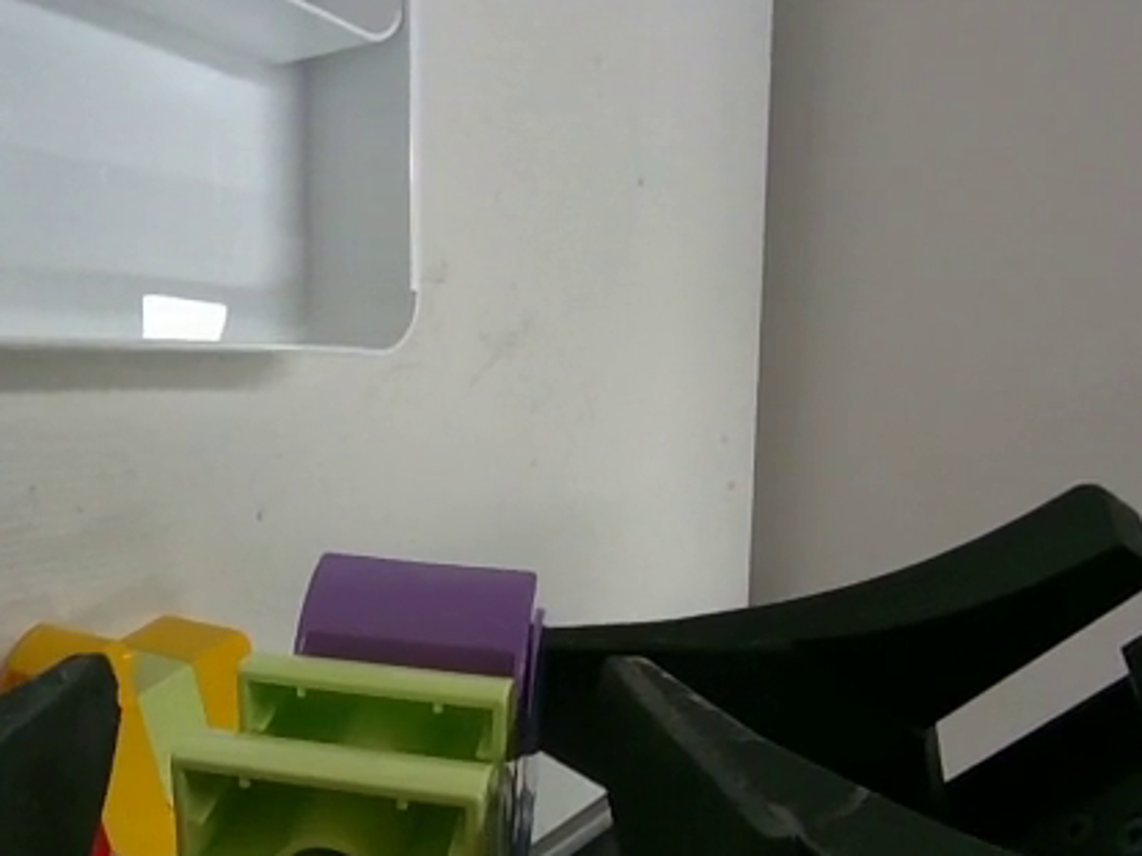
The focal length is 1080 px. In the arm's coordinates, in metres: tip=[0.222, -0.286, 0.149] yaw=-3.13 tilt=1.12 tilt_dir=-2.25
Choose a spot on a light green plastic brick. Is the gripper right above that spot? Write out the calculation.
Light green plastic brick: at (397, 708)
Spot straight below the gripper: (337, 669)
Error right in the picture ≈ -0.016 m (as if seen from straight overhead; perspective puts the point's pixel right of the landing spot)
Error up in the picture ≈ 0.001 m
Picture right, in the arm's axes = (cos(yaw), sin(yaw)) = (cos(-3.13), sin(-3.13)) = (-1.000, -0.012)
Picture up, in the arm's axes = (-sin(yaw), cos(yaw)) = (0.012, -1.000)
Move = error right * picture right + error up * picture up = -0.016 * (-1.000, -0.012) + 0.001 * (0.012, -1.000) = (0.016, -0.001) m
New position = tip + move = (0.222, -0.286) + (0.016, -0.001) = (0.238, -0.287) m
Distance to move = sqrt(0.016^2 + (-0.001)^2) = 0.016 m
Lined up (within 0.02 m)? 0.016 < 0.02, so yes
